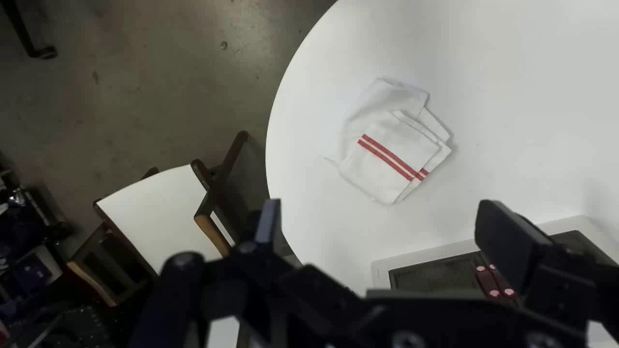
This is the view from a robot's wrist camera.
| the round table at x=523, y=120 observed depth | 67.4 cm. |
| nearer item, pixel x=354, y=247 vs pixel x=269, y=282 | Pixel x=269, y=282. |
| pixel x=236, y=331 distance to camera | 114.0 cm. |
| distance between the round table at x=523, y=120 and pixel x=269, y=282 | 72.3 cm. |
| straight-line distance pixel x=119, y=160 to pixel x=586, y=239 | 170.9 cm. |
